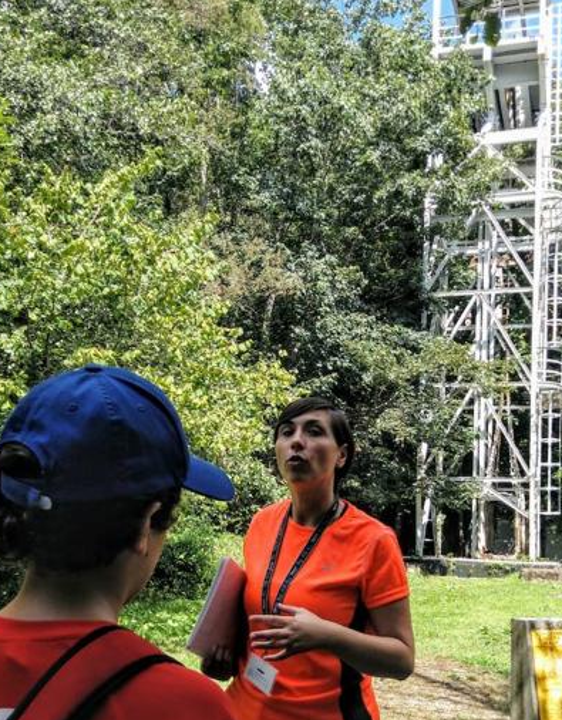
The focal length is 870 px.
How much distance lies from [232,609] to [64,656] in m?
1.62

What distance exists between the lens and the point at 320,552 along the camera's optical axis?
2.77 metres

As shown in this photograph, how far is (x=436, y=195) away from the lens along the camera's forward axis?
2355 cm

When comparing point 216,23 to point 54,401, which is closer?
point 54,401

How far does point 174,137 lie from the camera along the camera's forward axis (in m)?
19.4

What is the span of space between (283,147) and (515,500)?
37.2ft

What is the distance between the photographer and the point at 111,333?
35.1 feet

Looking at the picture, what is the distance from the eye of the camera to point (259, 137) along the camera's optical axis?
2353 cm

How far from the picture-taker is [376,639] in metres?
2.57

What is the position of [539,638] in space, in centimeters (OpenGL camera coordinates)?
(162, -174, -526)

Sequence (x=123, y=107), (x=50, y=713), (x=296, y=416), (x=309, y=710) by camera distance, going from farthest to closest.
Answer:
(x=123, y=107) > (x=296, y=416) > (x=309, y=710) > (x=50, y=713)

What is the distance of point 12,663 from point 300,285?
20.8 meters

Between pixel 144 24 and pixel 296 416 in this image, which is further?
pixel 144 24

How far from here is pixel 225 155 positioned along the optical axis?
2419 cm

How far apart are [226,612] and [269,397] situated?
35.9 ft

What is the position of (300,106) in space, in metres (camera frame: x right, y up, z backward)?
(0.53, 6.51, -22.97)

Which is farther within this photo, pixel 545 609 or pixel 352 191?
pixel 352 191

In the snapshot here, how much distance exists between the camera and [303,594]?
2.68 meters

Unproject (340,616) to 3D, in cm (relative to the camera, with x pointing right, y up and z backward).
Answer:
(19, -80, -266)

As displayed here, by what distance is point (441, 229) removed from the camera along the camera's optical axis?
24287 mm

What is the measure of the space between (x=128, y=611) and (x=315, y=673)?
983cm

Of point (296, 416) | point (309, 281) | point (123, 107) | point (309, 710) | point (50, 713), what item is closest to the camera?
point (50, 713)

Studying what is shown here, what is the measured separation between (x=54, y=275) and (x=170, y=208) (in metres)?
13.6
